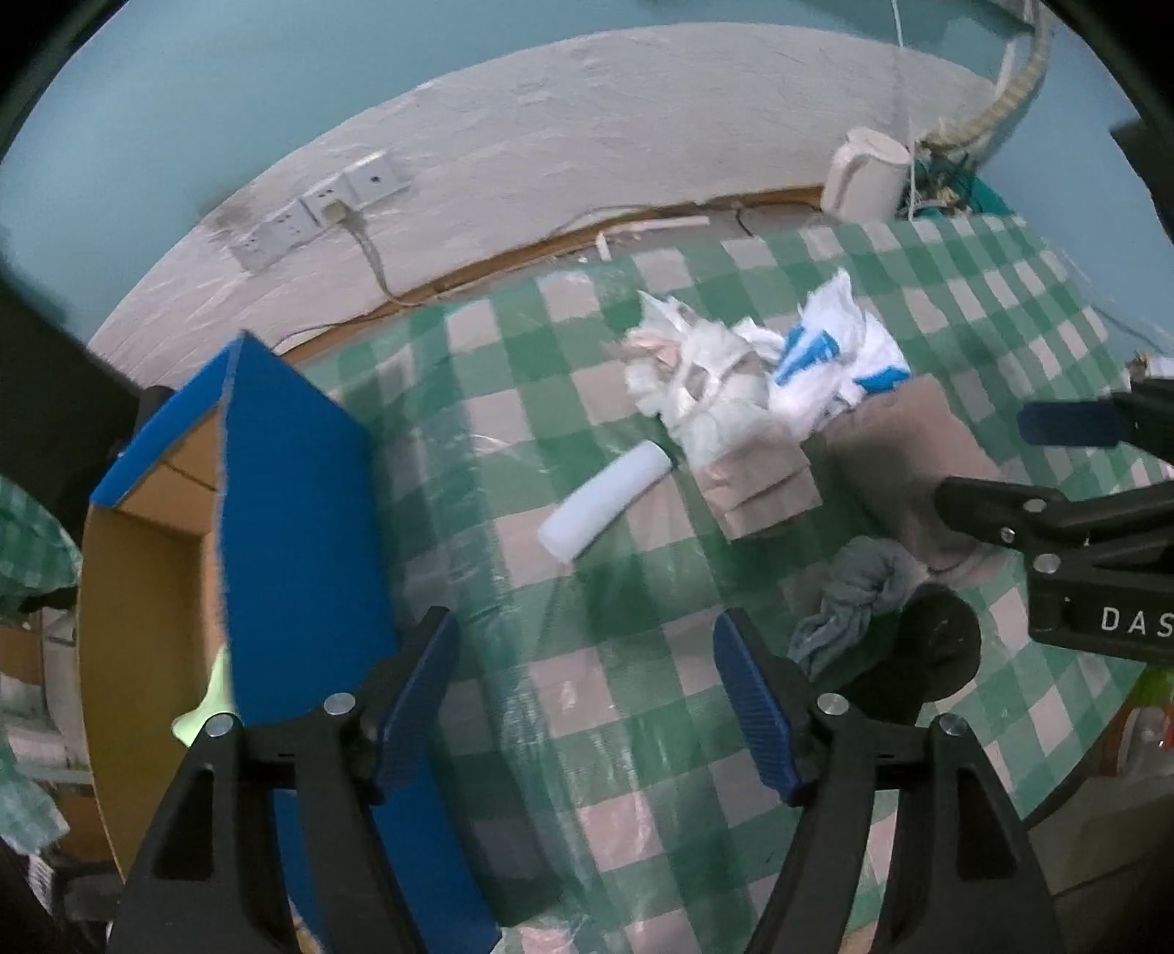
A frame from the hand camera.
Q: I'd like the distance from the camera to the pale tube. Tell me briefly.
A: Roughly 0.200 m.
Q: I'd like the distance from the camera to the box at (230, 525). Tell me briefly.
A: Roughly 0.122 m.
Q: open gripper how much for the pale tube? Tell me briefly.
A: Just about 0.021 m.
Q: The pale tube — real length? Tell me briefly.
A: My estimate is 0.070 m.
